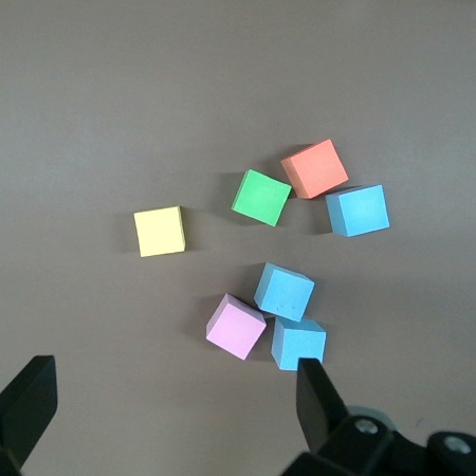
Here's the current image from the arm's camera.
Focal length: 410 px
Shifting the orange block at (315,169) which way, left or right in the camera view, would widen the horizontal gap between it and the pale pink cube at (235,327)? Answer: right
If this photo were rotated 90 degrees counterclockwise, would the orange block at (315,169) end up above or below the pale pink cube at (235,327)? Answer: above
